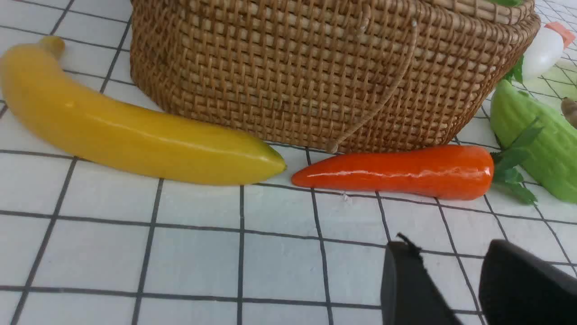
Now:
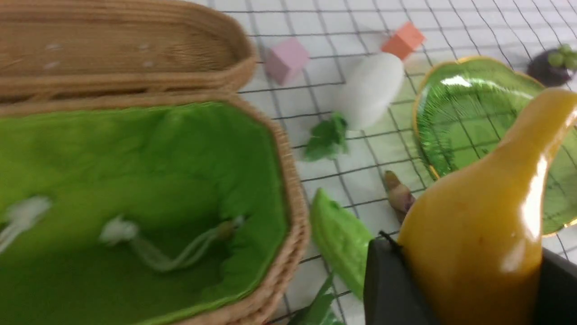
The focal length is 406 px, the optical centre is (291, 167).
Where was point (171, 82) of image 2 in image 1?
out of view
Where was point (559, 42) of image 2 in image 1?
out of view
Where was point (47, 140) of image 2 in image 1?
out of view
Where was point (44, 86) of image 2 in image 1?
out of view
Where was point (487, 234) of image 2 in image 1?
out of view
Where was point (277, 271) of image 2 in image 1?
[517, 12]
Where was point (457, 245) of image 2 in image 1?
out of view
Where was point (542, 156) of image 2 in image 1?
out of view
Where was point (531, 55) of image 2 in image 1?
out of view
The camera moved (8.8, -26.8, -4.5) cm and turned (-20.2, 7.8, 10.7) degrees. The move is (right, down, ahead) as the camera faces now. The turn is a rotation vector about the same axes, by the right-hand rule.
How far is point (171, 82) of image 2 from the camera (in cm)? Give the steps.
In image 1: out of view, so can't triangulate
Depth by eye ≈ 34.4 cm
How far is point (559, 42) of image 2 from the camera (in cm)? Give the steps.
In image 1: out of view, so can't triangulate
Depth by eye ≈ 73.7 cm
